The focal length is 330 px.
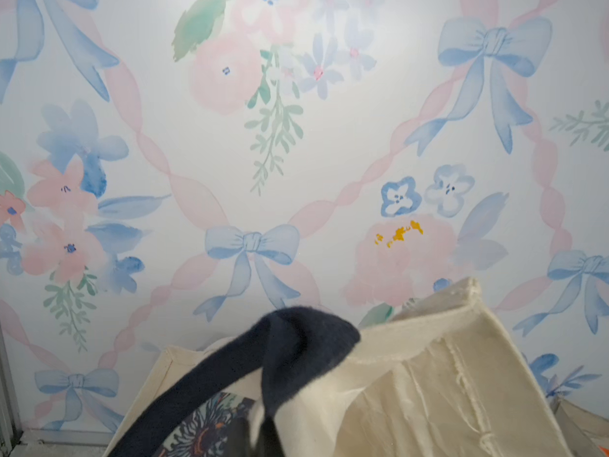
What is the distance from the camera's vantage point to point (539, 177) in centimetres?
54.5

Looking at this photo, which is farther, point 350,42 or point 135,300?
point 135,300

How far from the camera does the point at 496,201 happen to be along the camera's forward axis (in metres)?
0.546

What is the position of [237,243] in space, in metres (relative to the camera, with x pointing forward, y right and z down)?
(0.484, -0.104, 0.023)

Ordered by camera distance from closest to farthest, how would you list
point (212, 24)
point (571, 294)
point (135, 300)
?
point (212, 24) → point (135, 300) → point (571, 294)

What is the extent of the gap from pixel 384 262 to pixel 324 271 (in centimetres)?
9.5

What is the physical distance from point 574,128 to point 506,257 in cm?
18.7

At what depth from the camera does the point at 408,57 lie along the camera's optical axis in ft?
1.480

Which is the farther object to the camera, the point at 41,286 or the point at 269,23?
the point at 41,286

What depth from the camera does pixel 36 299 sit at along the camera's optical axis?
446 mm

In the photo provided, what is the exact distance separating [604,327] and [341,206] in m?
0.533

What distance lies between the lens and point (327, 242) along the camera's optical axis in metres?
0.513

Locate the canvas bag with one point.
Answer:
[426, 428]

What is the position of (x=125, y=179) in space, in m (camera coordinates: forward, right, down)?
(0.421, -0.247, -0.063)

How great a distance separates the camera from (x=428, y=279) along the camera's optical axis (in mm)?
568

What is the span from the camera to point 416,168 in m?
0.504

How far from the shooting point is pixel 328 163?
475 millimetres

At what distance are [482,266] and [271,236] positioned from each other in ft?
1.135
